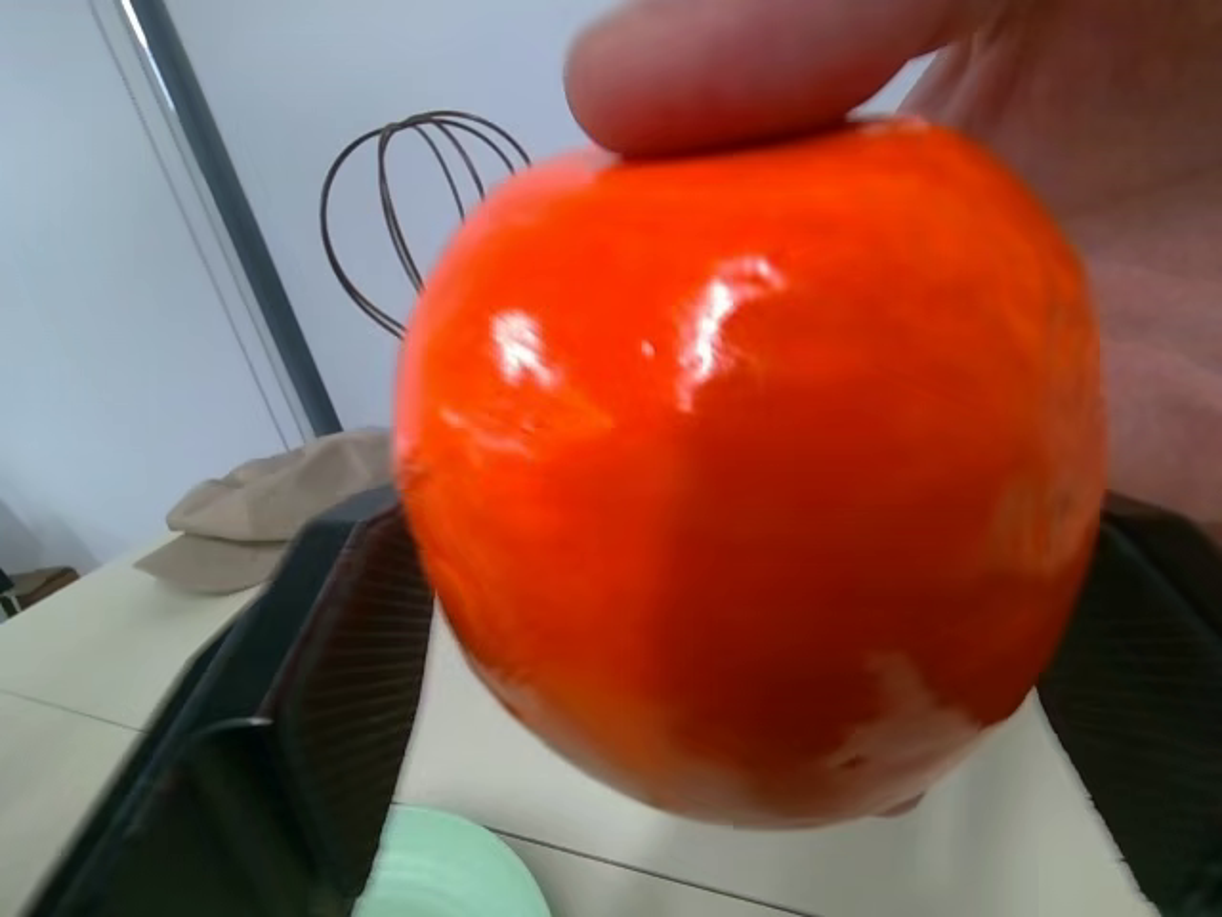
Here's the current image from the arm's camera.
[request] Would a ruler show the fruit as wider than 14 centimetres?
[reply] no
